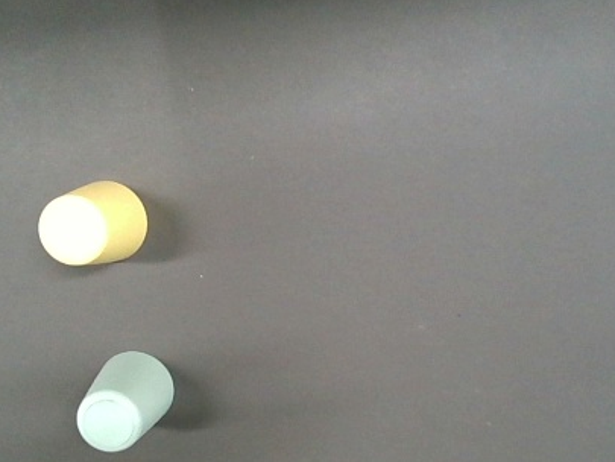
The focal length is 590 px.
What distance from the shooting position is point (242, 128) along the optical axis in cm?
54.6

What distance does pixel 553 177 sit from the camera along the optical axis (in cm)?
55.5

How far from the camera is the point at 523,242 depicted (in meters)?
0.561

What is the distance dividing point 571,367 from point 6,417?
0.568 m

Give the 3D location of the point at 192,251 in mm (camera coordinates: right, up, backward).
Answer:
(-110, -20, -557)

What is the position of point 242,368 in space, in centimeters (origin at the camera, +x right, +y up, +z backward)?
(-6.5, -13.6, -56.9)

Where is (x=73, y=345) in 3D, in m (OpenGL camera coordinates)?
(-0.230, -0.113, -0.564)

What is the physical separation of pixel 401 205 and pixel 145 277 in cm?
25.2

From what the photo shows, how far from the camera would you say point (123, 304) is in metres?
0.561

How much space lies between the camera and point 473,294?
56.6 cm

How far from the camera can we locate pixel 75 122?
542 mm

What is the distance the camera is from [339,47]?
0.540 m

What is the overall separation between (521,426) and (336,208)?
28.9 cm

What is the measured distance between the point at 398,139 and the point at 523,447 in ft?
1.096

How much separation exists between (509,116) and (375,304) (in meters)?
0.211

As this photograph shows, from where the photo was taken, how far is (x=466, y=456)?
22.96 inches

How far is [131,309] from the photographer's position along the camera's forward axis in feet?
1.841

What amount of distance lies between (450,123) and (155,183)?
276 millimetres
